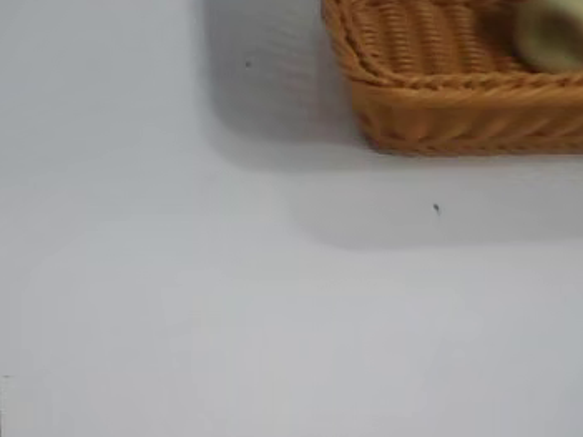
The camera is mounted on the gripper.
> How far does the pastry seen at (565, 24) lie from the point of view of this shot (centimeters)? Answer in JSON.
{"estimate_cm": 45.7}
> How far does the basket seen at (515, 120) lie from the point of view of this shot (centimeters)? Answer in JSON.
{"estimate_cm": 40.0}
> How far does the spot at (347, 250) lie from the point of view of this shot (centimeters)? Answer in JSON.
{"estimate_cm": 40.4}
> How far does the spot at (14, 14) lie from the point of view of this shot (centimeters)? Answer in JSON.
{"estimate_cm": 48.0}
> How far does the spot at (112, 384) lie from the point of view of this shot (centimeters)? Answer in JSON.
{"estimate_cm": 35.0}
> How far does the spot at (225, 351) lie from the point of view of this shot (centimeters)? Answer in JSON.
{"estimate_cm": 36.4}
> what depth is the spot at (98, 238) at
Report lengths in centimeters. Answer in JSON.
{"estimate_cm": 39.4}
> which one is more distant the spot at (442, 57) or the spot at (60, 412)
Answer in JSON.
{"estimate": "spot at (442, 57)"}
